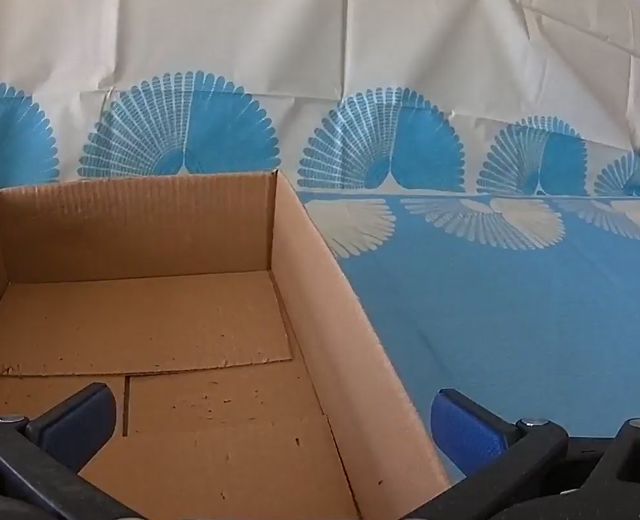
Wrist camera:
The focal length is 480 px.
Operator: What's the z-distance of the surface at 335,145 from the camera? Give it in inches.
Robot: 27.1
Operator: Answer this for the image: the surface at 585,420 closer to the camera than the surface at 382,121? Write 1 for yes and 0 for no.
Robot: 1
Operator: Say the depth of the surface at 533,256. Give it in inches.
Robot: 24.0
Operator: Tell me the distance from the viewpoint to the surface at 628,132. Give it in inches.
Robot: 32.6
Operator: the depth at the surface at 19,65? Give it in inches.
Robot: 20.8
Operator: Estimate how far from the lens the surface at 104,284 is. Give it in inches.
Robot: 17.0
